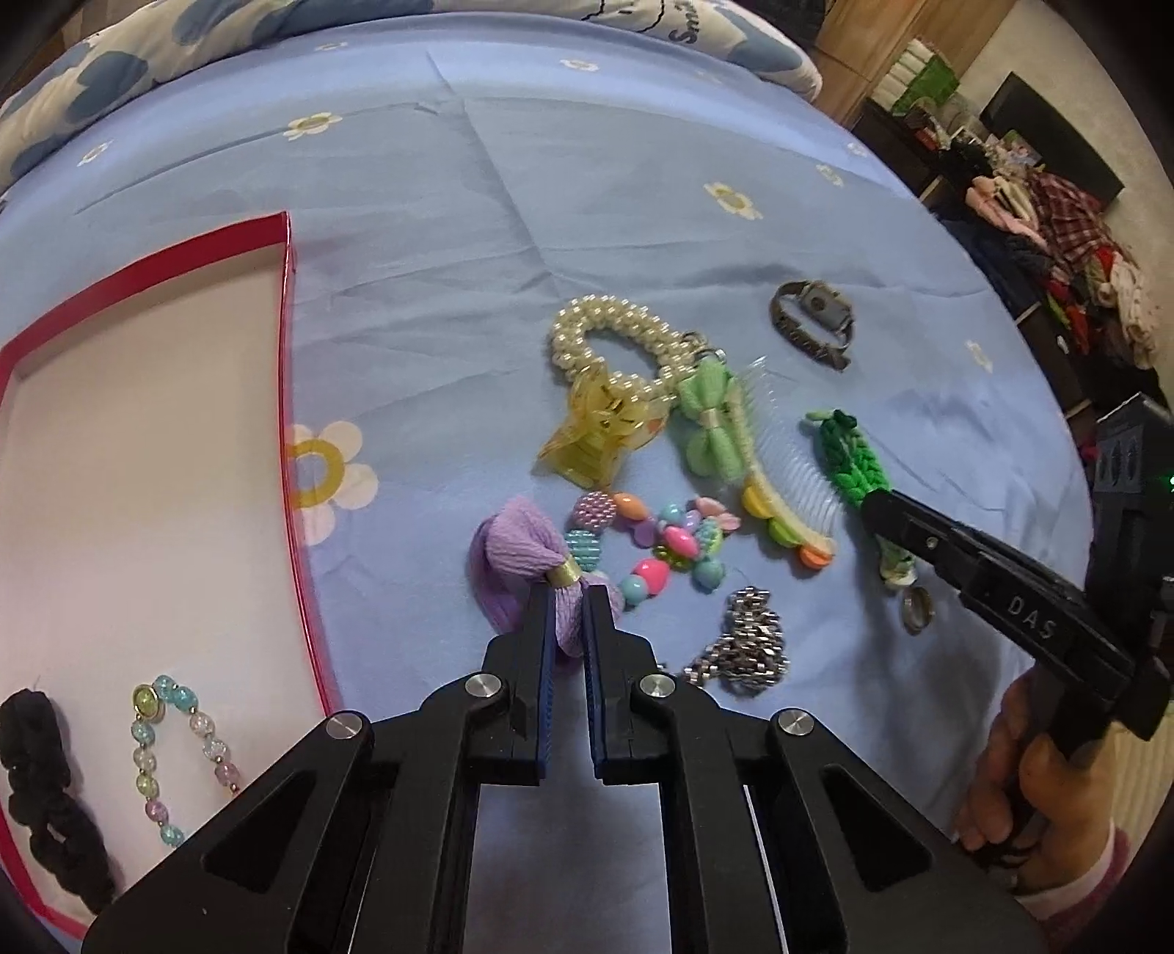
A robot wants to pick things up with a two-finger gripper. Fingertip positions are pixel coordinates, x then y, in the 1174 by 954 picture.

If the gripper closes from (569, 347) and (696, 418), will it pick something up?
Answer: No

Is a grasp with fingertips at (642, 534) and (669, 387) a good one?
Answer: No

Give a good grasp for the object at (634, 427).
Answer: [[534, 391], [671, 473]]

